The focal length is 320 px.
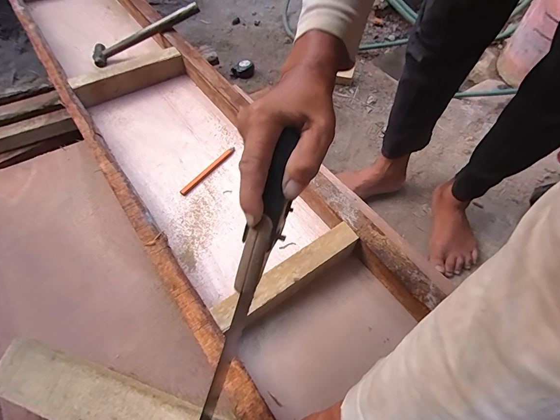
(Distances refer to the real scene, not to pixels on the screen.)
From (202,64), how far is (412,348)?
28.35 inches

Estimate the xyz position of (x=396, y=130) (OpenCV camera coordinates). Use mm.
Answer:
(242, -165, 667)

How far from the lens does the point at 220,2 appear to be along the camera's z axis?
1.43 metres

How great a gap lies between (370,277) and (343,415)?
278mm

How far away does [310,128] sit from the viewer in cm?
25.8

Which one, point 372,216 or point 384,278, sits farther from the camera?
point 372,216

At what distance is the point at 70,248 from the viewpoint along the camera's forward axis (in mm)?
536

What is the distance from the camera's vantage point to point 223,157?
2.126 ft

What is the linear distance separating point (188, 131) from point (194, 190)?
0.546 feet

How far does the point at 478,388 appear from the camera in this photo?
7.18 inches

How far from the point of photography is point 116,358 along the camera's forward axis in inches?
17.39

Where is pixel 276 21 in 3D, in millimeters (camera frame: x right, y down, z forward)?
(-16, -778, 1323)

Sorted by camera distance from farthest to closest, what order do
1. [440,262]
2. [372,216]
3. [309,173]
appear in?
[440,262] > [372,216] > [309,173]

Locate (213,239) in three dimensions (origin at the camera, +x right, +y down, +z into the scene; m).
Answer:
(-0.114, 0.049, 0.547)

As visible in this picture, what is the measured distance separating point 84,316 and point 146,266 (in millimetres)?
108

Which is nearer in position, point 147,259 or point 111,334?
point 111,334

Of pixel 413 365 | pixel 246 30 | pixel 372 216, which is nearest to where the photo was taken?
pixel 413 365

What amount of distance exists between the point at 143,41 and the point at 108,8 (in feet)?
1.01

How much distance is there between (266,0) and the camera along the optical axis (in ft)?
4.62

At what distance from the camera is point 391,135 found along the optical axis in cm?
69.0

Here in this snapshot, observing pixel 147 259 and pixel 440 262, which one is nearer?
pixel 147 259

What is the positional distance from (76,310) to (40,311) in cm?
4.9

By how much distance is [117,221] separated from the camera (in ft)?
1.90
